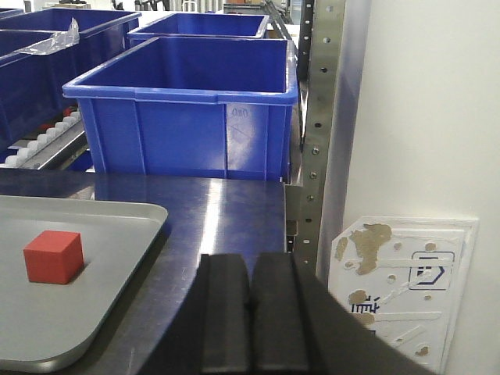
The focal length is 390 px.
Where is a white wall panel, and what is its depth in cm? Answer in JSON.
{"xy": [430, 117], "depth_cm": 76.9}
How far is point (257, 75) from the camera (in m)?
0.952
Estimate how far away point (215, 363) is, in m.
0.070
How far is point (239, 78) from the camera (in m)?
0.961
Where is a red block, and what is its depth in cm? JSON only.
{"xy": [54, 256], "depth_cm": 33.7}
